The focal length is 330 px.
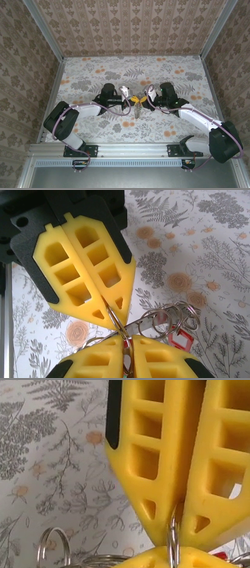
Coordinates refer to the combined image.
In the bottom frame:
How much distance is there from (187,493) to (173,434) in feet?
0.057

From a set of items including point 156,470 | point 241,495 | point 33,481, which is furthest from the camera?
point 33,481

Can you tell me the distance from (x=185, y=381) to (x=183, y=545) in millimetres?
48

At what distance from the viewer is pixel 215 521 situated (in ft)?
0.299

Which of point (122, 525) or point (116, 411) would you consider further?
point (122, 525)

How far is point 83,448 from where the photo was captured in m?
0.356

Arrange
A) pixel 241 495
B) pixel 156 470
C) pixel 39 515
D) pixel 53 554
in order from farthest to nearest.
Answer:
pixel 39 515 → pixel 53 554 → pixel 156 470 → pixel 241 495

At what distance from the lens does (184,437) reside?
0.098 meters

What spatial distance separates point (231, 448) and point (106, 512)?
215 mm

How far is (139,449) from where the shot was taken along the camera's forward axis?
0.105 metres

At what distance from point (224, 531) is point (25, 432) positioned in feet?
1.085

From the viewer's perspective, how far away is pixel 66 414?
39.9 centimetres

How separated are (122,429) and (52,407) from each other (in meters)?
0.326

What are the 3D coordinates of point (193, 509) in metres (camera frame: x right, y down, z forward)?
(0.020, 0.010, 0.094)

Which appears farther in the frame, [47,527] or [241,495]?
[47,527]

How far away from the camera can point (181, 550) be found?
0.088m

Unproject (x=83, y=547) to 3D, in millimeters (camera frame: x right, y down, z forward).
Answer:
(-32, 59, 279)

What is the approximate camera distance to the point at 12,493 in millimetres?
326

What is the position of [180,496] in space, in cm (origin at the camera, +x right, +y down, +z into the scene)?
(1.7, 0.7, 10.2)

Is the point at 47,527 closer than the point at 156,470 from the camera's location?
No

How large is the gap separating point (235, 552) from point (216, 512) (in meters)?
0.186

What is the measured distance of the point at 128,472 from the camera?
0.105 metres

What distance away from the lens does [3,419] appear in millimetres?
405
